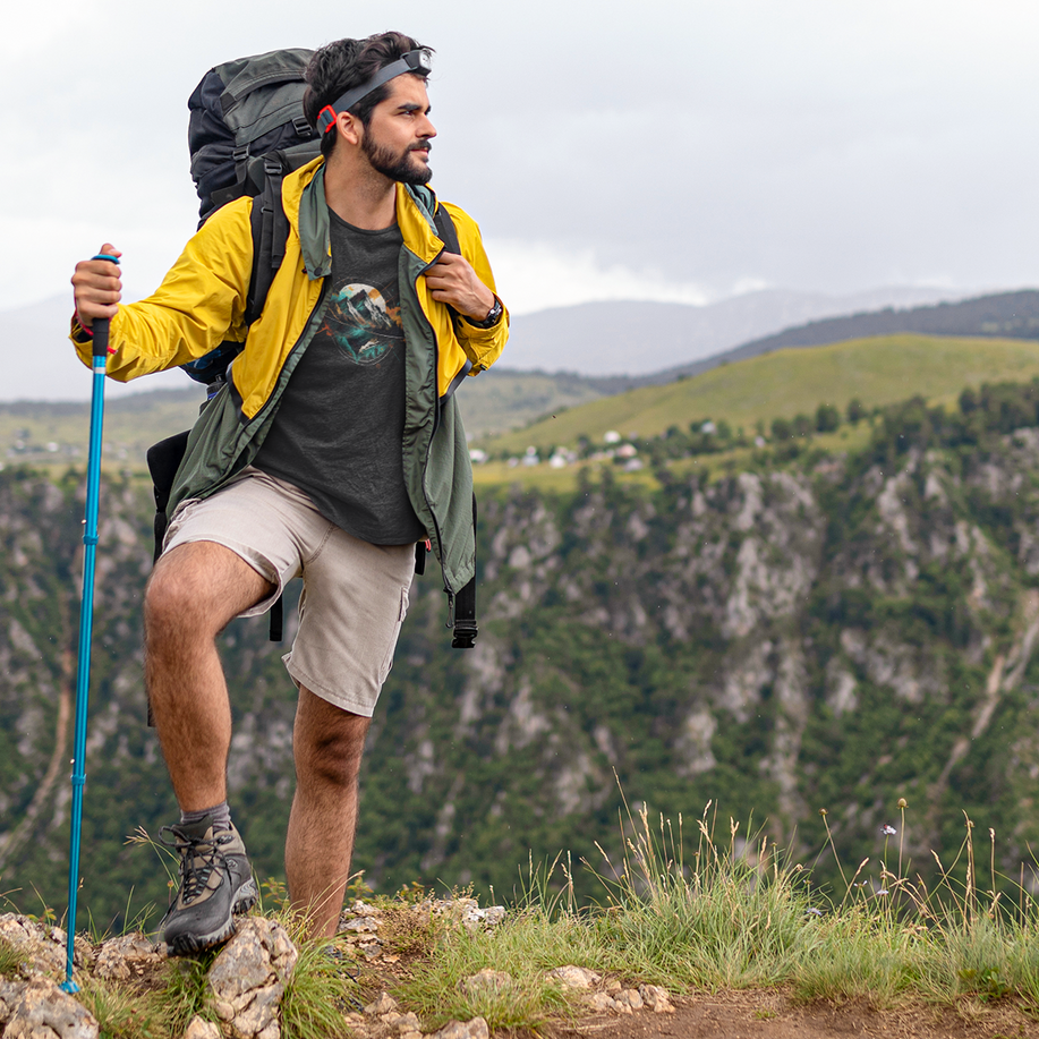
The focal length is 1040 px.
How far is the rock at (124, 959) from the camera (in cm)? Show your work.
Endpoints: (102, 978), (160, 943)
Real size ≈ 25.2 cm
Size in the image = √((160 - 102)² + (978 - 943)²) = 68 px
Depth = focal length × real size / size in the image = 1040 × 25.2 / 68 = 385.4 cm
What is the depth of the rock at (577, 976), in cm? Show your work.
Endpoints: (550, 972), (599, 982)
Real size ≈ 21.5 cm
Size in the image = √((599 - 550)² + (982 - 972)²) = 50 px
Depth = focal length × real size / size in the image = 1040 × 21.5 / 50 = 447.2 cm
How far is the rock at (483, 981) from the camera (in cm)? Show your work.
Endpoints: (459, 983), (512, 982)
Real size ≈ 19.7 cm
Size in the image = √((512 - 459)² + (983 - 982)²) = 53 px
Depth = focal length × real size / size in the image = 1040 × 19.7 / 53 = 386.6 cm
